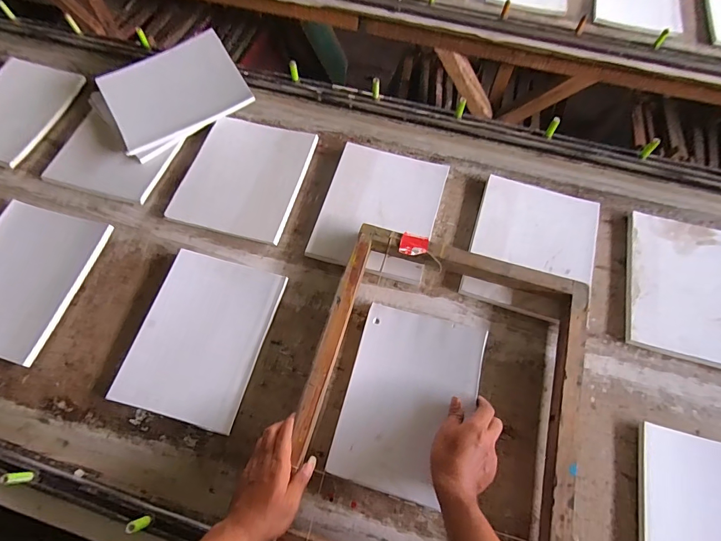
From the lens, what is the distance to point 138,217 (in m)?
0.75

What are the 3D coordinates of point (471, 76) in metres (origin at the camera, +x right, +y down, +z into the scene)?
(0.313, -0.548, 1.110)

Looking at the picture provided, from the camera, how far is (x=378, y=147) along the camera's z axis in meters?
0.83

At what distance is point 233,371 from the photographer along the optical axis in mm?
631

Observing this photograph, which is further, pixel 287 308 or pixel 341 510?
pixel 287 308

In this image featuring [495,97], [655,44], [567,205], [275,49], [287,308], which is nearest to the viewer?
[287,308]

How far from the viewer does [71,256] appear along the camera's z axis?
702mm

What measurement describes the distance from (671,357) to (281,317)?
652mm

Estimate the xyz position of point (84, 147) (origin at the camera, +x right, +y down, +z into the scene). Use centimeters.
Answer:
(-56.6, -25.2, 80.6)

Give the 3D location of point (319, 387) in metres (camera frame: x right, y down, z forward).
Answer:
(-0.062, 0.176, 0.589)

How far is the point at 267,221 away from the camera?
74.1cm

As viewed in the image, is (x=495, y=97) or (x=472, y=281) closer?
(x=472, y=281)

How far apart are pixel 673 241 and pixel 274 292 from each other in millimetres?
729

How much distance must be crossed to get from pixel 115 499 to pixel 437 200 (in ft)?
2.31

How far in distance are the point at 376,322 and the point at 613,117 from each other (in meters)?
1.33

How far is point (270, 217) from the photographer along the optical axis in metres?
0.74

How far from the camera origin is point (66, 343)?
0.65 metres

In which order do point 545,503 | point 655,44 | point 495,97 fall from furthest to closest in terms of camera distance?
point 495,97 → point 655,44 → point 545,503

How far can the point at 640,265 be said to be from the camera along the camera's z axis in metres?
0.70

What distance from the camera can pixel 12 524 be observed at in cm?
96.6

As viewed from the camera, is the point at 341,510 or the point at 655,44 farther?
the point at 655,44

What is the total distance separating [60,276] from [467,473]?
734 millimetres

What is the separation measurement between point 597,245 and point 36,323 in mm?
990
